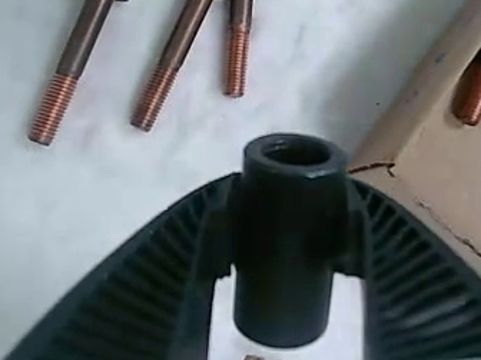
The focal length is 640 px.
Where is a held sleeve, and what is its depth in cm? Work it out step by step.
Pixel: (292, 246)
Edge pixels: (292, 134), (302, 346)
Span in pixels = √((302 - 292)² + (346 - 134)²) = 212 px
Actual span ≈ 4.2 cm
Distance = focal length · actual span / span in pixels = 640 · 4.2 / 212 = 12.7 cm
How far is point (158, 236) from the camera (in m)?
0.107
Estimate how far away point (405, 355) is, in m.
0.084
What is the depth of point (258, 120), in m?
0.274
